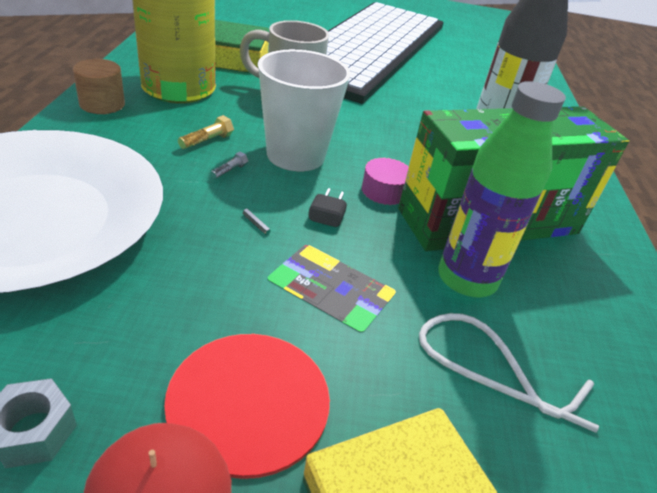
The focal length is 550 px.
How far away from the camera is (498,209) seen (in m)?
0.379

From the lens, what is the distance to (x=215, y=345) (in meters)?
0.360

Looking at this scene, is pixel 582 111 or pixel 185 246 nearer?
pixel 185 246

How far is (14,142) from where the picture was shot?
0.483 metres

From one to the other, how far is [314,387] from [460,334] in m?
0.121

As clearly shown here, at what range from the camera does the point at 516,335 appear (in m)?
0.406

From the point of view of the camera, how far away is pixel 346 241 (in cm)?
46.5

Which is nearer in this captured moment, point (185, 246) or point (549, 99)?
point (549, 99)

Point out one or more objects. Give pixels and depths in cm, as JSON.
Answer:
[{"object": "plug", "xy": [328, 209], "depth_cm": 46.8}, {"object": "bottle", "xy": [502, 192], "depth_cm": 37.0}, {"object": "cap", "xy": [384, 180], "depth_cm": 50.3}, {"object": "cup", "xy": [299, 107], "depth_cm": 48.4}]

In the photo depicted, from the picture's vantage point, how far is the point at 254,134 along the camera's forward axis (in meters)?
0.582

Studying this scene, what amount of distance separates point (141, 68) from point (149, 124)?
0.244 ft

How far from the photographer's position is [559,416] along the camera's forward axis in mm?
352

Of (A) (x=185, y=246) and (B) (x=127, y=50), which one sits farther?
(B) (x=127, y=50)

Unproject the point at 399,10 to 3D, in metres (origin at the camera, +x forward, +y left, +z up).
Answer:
(0.923, -0.120, 0.398)

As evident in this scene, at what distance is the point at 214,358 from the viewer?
35.2 centimetres

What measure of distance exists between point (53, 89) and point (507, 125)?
2545 millimetres

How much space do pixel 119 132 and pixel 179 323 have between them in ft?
0.873

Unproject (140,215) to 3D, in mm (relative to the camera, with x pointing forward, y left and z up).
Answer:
(430, 147, 24)
